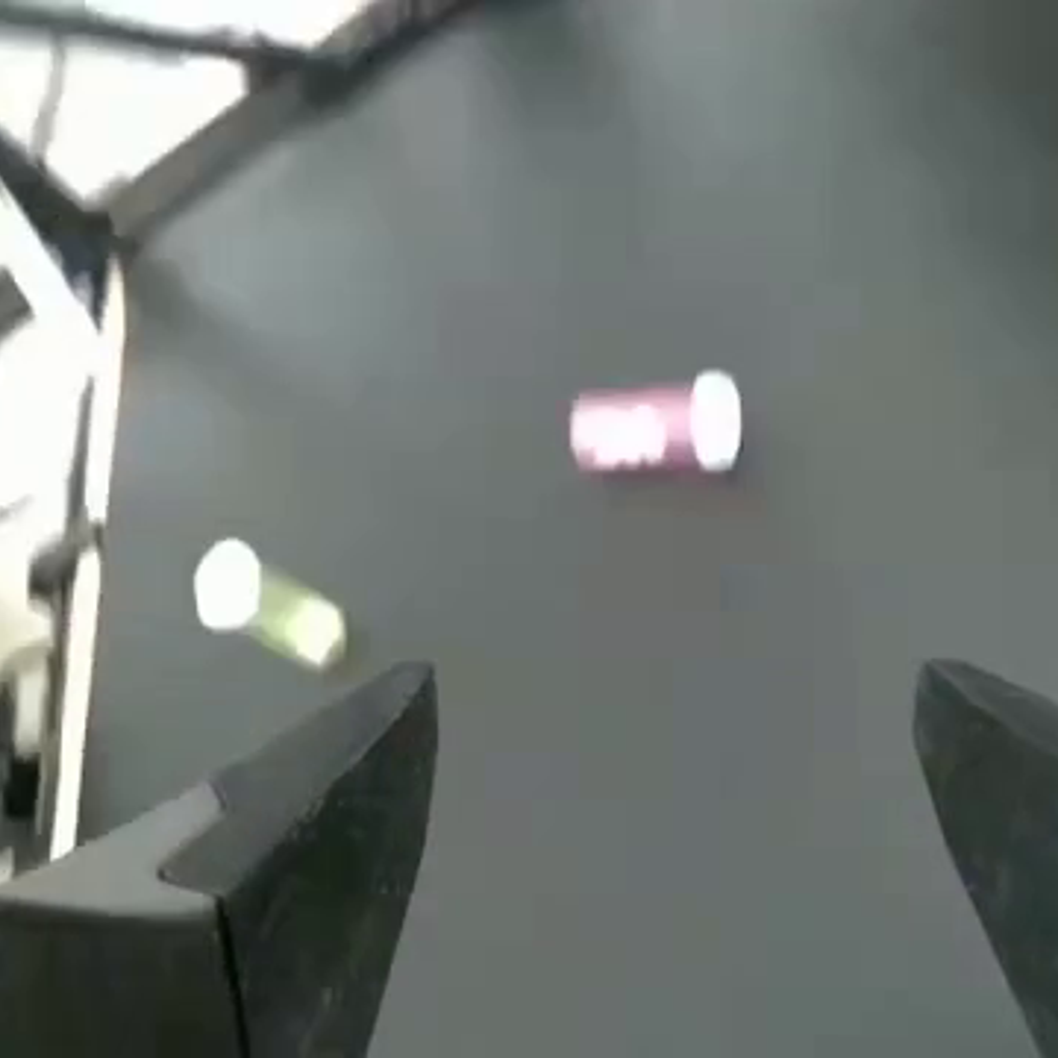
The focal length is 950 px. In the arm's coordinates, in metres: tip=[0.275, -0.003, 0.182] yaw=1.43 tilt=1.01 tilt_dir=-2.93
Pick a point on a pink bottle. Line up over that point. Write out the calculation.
Pink bottle: pixel (668, 427)
Going straight down, the gripper lands at: (973, 941)
Error right in the image: about -0.068 m
Error up in the image: about 0.178 m
Image right, in the arm's axes = (cos(yaw), sin(yaw)) = (cos(1.43), sin(1.43)) = (0.140, 0.990)
Image up, in the arm's axes = (-sin(yaw), cos(yaw)) = (-0.990, 0.140)
Move = error right * image right + error up * image up = -0.068 * (0.140, 0.990) + 0.178 * (-0.990, 0.140) = (-0.186, -0.042) m
New position = tip + move = (0.275, -0.003) + (-0.186, -0.042) = (0.089, -0.045) m
Distance to move = sqrt((-0.186)^2 + (-0.042)^2) = 0.191 m
Lined up before moving (within 0.02 m)? 0.191 >= 0.02, so no
